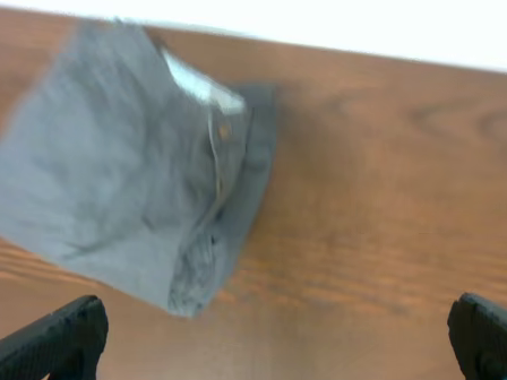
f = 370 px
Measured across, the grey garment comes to twenty-five centimetres.
